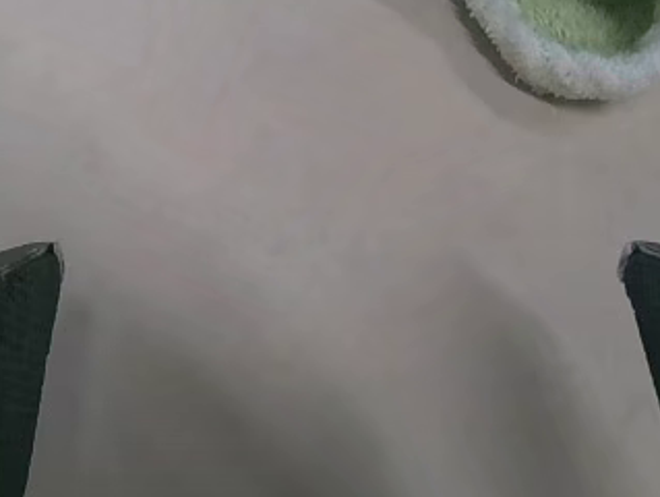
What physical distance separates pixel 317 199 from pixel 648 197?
57 millimetres

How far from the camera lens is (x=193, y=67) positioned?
14.9 cm

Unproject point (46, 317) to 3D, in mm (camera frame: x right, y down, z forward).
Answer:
(-36, 9, 103)

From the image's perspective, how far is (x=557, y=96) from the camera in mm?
154

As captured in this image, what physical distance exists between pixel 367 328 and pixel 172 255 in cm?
3.2

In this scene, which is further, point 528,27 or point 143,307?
point 528,27

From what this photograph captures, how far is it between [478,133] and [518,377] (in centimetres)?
4.7

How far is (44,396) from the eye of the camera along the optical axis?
0.11 metres

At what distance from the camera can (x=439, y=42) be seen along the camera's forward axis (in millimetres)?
159

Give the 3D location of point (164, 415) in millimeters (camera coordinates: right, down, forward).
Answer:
(-22, 22, 109)

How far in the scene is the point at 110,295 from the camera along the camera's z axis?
11.9 cm

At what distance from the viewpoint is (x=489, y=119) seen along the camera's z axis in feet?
0.49

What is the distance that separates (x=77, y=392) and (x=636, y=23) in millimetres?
126

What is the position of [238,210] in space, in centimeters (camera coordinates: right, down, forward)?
(-1.5, -0.6, 13.2)

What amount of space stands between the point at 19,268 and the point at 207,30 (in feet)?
0.26

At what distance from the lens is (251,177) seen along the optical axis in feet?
0.45

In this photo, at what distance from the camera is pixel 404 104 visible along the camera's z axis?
14.9 cm

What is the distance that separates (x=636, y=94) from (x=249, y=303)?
8.5cm

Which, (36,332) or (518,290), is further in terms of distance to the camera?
(518,290)

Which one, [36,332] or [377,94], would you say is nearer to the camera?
[36,332]

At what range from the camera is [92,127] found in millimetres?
138
